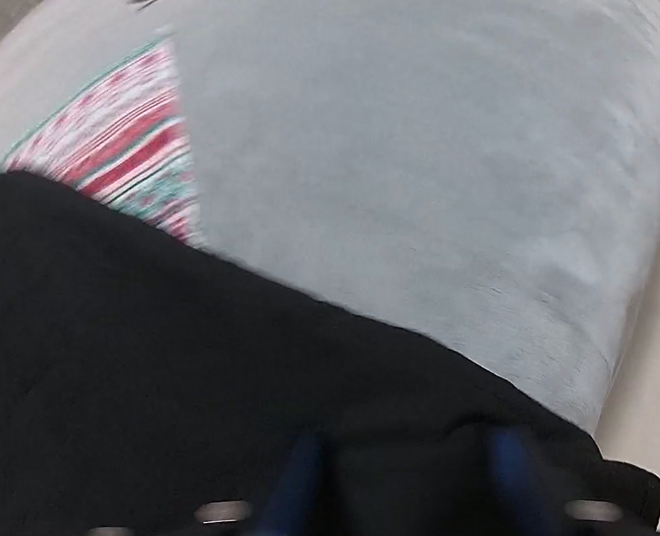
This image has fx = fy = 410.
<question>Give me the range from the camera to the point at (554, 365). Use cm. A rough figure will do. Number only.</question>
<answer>13</answer>
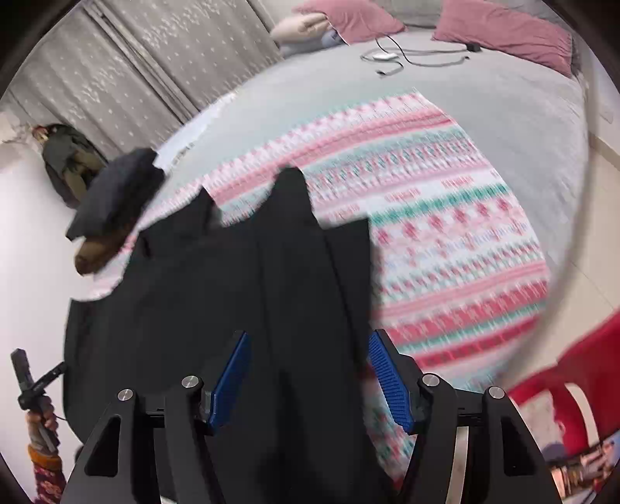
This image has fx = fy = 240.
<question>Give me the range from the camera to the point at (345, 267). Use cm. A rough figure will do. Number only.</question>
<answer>21</answer>
